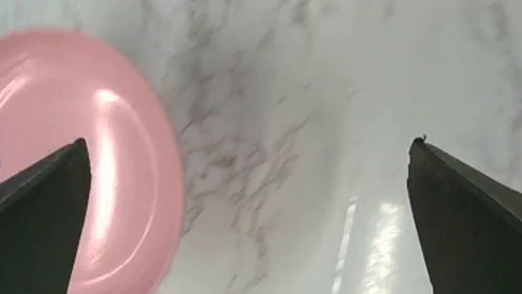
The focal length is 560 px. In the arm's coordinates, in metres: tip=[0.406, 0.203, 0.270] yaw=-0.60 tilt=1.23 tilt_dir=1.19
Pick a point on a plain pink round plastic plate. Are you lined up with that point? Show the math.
Plain pink round plastic plate: pixel (35, 91)
Where the gripper would land, going straight down: (457, 211)
Error right in the image ≈ -0.234 m
Error up in the image ≈ 0.081 m
Image right, in the arm's axes = (cos(yaw), sin(yaw)) = (cos(-0.60), sin(-0.60)) = (0.825, -0.565)
Image up, in the arm's axes = (-sin(yaw), cos(yaw)) = (0.565, 0.825)
Move = error right × image right + error up × image up = -0.234 × (0.825, -0.565) + 0.081 × (0.565, 0.825) = (-0.147, 0.199) m
New position = tip + move = (0.406, 0.203) + (-0.147, 0.199) = (0.259, 0.402) m
Length of the move = √((-0.147)² + 0.199²) = 0.247 m
Lined up (within 0.02 m)? 0.247 ≥ 0.02, so no
